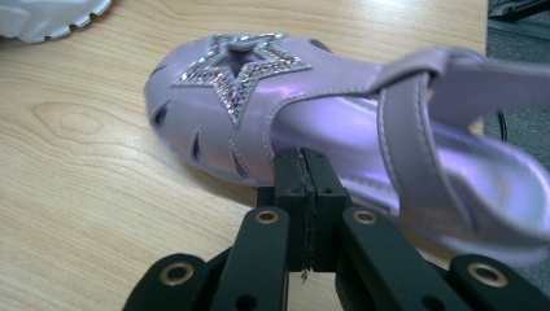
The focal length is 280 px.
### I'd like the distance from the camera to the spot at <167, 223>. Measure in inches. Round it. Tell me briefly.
Around 5 inches.

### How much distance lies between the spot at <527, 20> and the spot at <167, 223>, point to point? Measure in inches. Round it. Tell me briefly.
Around 57 inches.

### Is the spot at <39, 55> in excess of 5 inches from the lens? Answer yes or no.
Yes.

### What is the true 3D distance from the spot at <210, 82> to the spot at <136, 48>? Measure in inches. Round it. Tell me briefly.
It comes to 4 inches.

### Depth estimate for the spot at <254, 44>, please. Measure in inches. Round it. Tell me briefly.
Roughly 4 inches from the viewpoint.

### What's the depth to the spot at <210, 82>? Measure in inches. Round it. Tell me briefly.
Its depth is about 5 inches.

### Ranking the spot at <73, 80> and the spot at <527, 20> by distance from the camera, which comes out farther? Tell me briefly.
The spot at <527, 20>, I'd say.

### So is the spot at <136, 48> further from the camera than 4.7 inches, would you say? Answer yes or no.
Yes.

